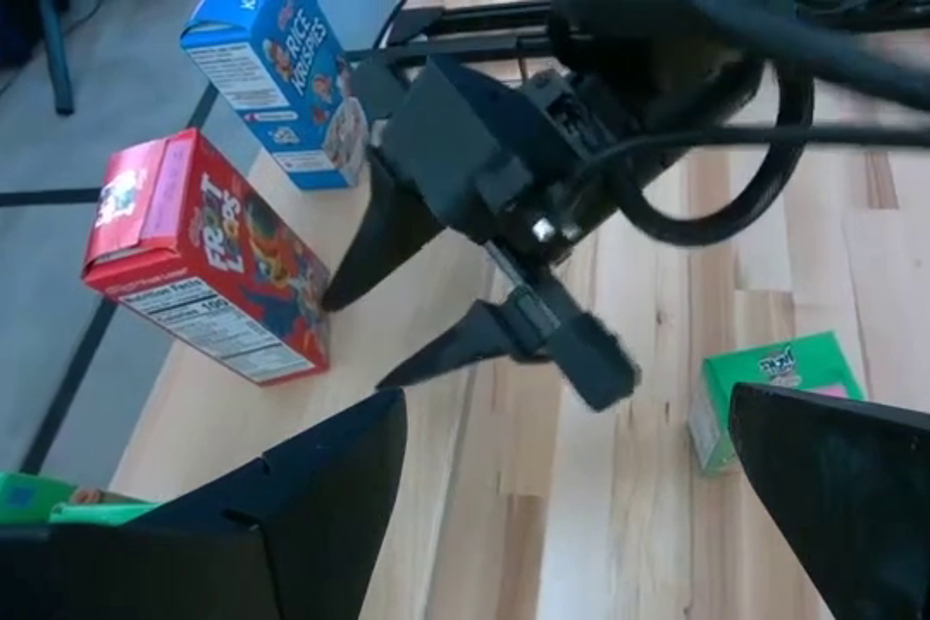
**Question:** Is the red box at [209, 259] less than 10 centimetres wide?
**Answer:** yes

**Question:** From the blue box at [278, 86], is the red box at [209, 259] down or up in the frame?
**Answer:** down

